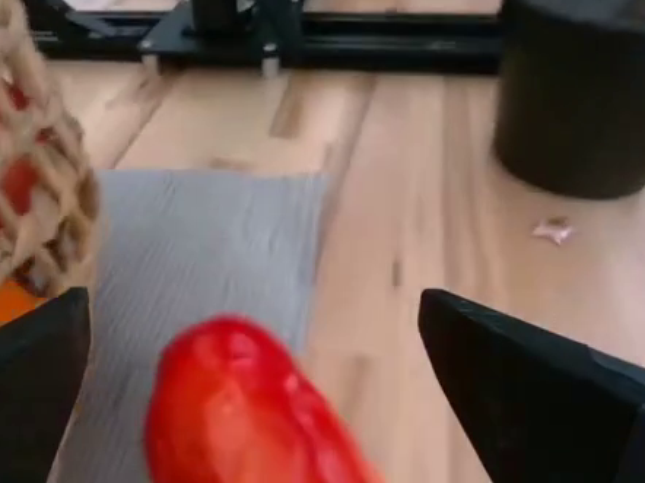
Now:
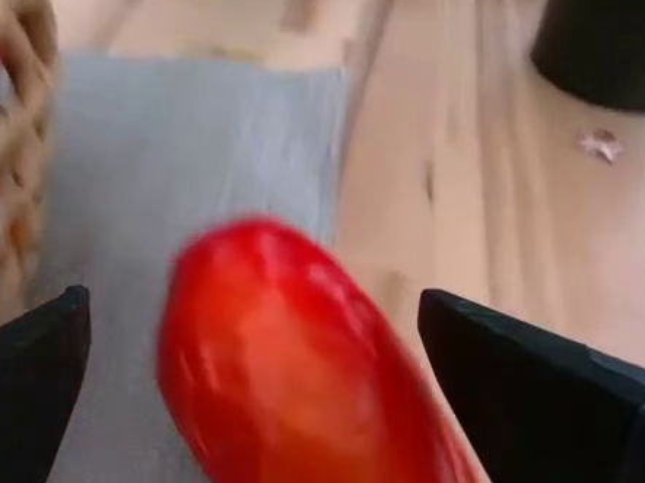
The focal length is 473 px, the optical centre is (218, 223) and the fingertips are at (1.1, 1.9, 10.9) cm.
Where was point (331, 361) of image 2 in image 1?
[277, 442]
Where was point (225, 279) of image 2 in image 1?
[198, 370]
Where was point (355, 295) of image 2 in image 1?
[304, 387]
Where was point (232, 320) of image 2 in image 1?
[200, 404]
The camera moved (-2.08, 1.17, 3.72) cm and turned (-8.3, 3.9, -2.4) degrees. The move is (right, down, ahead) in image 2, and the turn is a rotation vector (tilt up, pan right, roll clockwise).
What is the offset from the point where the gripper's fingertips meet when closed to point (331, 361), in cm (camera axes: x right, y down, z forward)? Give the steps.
Match in image 1: (277, 442)
Lens distortion: small
Corrected for the turn = (277, 442) rotated by (8.3, -3.9, 2.4) degrees = (235, 364)
Shift in x = 235 - 331 = -96 px
Pixels from centre = 235 - 218 = 17 px
Depth = (focal length * move right - pixels from centre * move ahead) / shift = (473 * (-2.08) - 17 * 3.72) / (-96) = (-983.84 - 63.24) / (-96) = -1047.08 / (-96) = 10.9 cm
Right of the camera = (x - centre x) * depth / focal length = (331 - 218) * 10.9 / 473 = 2.6 cm
Down from the camera = (y - centre y) * depth / focal length = (361 - 223) * 10.9 / 473 = 3.2 cm
Offset = (right, down, depth) - fingertips = (2.6, 3.2, 10.9) - (1.1, 1.9, 10.9) = (1.5, 1.3, 0.0) cm
Between the fingers? maybe
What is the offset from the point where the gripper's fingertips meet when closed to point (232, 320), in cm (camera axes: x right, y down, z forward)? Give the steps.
Match in image 1: (200, 404)
Lens distortion: small
Corrected for the turn = (200, 404) rotated by (8.3, -3.9, 2.4) degrees = (163, 328)
Shift in x = 163 - 232 = -69 px
Pixels from centre = 163 - 218 = -55 px
Depth = (focal length * move right - pixels from centre * move ahead) / shift = (473 * (-2.08) - (-55) * 3.72) / (-69) = (-983.84 - (-204.6)) / (-69) = -779.24 / (-69) = 11.3 cm
Right of the camera = (x - centre x) * depth / focal length = (232 - 218) * 11.3 / 473 = 0.3 cm
Down from the camera = (y - centre y) * depth / focal length = (320 - 223) * 11.3 / 473 = 2.3 cm
Offset = (right, down, depth) - fingertips = (0.3, 2.3, 11.3) - (1.1, 1.9, 10.9) = (-0.8, 0.4, 0.4) cm
Between the fingers? yes
